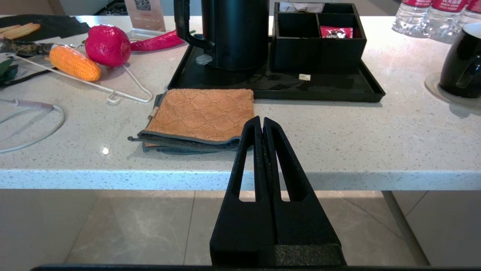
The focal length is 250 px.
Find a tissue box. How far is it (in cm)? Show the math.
Pixel: (304, 54)
Edges: (272, 37), (366, 38)
Apparent size = √((366 - 272)² + (38 - 37)²) = 94 px
Physical size ≈ 16.8 cm
Distance = focal length × physical size / apparent size = 250 × 16.8 / 94 = 44.7 cm
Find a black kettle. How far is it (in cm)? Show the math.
Pixel: (233, 43)
Edges: (177, 35), (267, 35)
Apparent size = 267 - 177 = 90 px
Physical size ≈ 16.6 cm
Distance = focal length × physical size / apparent size = 250 × 16.6 / 90 = 46.1 cm
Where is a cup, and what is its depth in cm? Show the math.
Pixel: (460, 82)
Edges: (460, 32), (460, 96)
Apparent size = 96 - 32 = 64 px
Physical size ≈ 10.2 cm
Distance = focal length × physical size / apparent size = 250 × 10.2 / 64 = 39.8 cm
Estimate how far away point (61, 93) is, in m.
0.418
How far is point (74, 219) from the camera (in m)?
1.120
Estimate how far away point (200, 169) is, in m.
0.293
